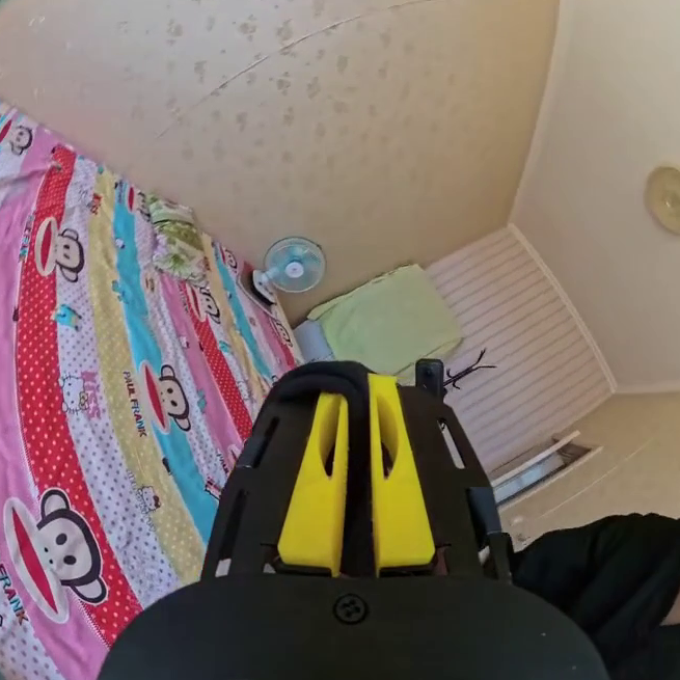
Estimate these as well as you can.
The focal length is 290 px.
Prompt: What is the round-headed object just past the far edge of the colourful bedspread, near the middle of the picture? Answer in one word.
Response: Fan

Prompt: Find the distance between the surface at (x=489, y=435) and the camera.
Response: Somewhere near 2.28 meters.

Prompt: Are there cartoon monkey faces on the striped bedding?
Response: Yes, the striped bedding has cartoon monkey faces on it.

Prompt: Please tell me the depth of the surface at (x=496, y=219) as seen from the camera.
Response: Approximately 2.46 meters.

Prompt: Could you tell me how far apart the surface at (x=489, y=435) and the small wall fan at (x=293, y=264) really are?
Response: Somewhere around 2.13 meters.

Prompt: Is the surface at (x=425, y=595) located more distant from the camera compared to the small wall fan at (x=293, y=264)? Write 1 for yes and 0 for no.
Response: 0

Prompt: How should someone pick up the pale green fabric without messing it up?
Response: Lift it gently with both hands.

